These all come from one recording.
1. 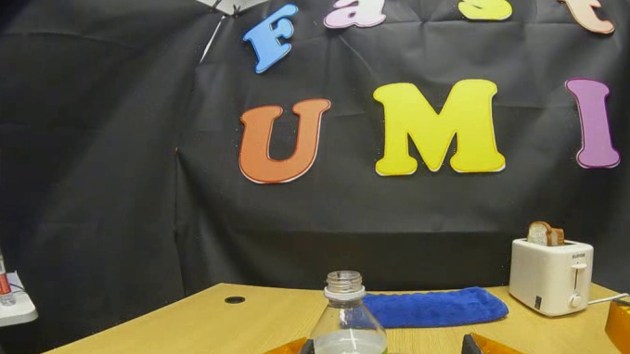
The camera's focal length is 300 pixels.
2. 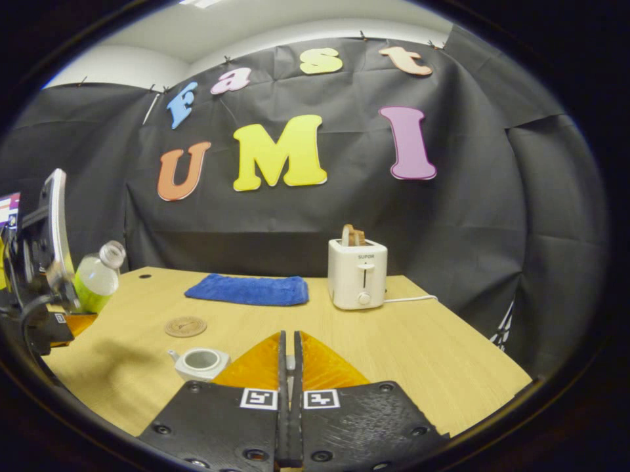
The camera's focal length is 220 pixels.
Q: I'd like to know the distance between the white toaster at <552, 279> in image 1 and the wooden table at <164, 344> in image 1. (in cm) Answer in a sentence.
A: That's roughly 70.1 cm.
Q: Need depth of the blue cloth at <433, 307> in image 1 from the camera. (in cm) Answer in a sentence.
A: The blue cloth at <433, 307> in image 1 sits about 48.4 cm away.
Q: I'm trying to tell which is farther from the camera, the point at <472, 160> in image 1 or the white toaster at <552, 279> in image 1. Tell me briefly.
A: The point at <472, 160> in image 1, I'd say.
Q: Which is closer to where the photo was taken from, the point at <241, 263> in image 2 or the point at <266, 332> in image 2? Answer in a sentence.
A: The point at <266, 332> in image 2 is the nearer one.
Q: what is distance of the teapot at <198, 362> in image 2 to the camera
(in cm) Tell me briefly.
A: About 17.9 cm from the camera.
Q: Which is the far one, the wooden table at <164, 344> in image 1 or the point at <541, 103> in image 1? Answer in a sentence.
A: The point at <541, 103> in image 1 lies farther out.
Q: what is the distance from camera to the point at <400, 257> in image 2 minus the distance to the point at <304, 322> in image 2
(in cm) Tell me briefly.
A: 26.4 cm more distance.
